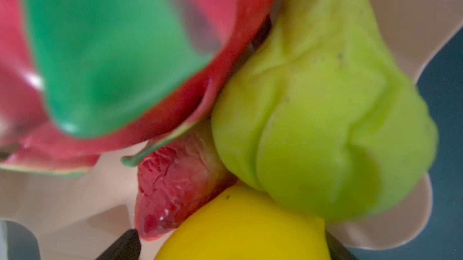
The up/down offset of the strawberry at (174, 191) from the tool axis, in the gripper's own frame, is 0.03 metres up.
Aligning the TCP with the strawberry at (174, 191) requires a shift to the left.
